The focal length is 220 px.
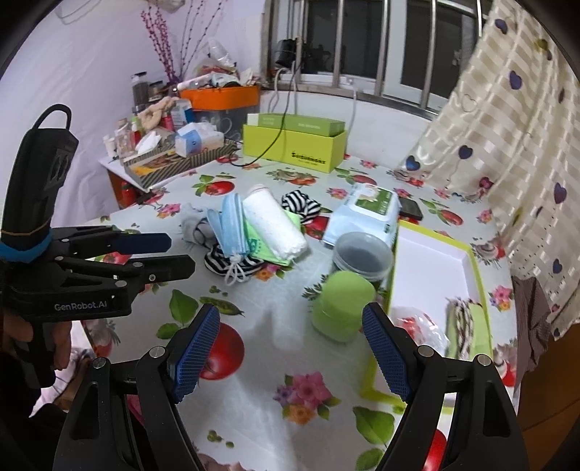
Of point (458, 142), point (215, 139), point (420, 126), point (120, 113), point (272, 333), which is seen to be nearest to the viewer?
point (272, 333)

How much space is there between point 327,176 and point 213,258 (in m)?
0.367

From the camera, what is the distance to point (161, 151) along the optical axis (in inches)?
25.52

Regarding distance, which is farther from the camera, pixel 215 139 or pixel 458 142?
pixel 215 139

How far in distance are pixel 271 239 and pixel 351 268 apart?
104 millimetres

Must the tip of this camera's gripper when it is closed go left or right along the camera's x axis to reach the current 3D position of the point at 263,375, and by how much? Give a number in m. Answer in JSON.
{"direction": "left", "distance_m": 0.026}

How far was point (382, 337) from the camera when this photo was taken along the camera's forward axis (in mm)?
89

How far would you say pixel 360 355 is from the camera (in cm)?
20.6

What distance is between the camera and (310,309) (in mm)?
249

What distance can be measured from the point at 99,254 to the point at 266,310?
0.188 metres

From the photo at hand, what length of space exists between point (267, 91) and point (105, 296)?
0.829 m

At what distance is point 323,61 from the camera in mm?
557

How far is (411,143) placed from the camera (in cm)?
52.5

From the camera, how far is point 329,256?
317 millimetres

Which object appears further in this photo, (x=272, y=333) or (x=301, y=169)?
(x=301, y=169)

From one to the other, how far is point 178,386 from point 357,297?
0.543ft

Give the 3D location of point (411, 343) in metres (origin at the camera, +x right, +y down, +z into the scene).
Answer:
(0.051, 0.041, 0.077)

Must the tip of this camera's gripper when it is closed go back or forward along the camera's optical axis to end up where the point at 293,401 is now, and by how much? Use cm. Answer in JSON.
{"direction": "forward", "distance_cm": 4.0}

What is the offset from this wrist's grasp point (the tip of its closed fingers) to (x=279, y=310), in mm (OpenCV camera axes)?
(-13, 36, 117)

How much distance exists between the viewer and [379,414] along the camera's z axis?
0.510ft

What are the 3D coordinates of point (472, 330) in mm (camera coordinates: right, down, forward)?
(203, 94, 172)

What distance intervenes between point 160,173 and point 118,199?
0.716 metres

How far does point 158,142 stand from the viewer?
0.641 meters

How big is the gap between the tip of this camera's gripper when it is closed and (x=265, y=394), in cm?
11.2

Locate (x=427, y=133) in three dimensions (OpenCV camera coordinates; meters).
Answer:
(0.380, -0.309, 0.470)

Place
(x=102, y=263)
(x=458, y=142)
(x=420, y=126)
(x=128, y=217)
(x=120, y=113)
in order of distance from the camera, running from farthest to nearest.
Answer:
(x=120, y=113) → (x=420, y=126) → (x=458, y=142) → (x=128, y=217) → (x=102, y=263)

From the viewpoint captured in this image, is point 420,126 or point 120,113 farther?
point 120,113
